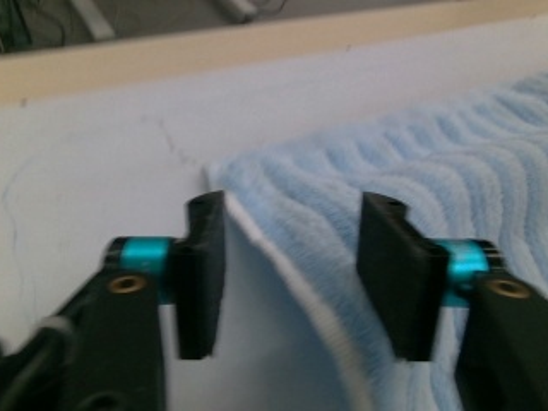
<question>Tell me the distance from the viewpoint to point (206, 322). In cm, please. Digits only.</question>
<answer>7.6</answer>
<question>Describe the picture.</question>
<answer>A black gripper with teal parts is held open over a light blue ribbed towel lying on a white surface with a pale wooden edge.</answer>
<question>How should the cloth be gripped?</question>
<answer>Pinch a corner or edge gently between the fingers and lift slowly, since it is soft and will sag.</answer>
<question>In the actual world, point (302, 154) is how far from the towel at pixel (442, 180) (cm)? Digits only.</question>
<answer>6.3</answer>
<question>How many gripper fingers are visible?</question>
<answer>There are two gripper fingers visible.</answer>
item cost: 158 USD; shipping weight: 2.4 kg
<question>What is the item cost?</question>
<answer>158 USD</answer>
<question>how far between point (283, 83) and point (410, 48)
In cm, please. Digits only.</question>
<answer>11.2</answer>
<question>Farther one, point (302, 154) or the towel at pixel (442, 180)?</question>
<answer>point (302, 154)</answer>
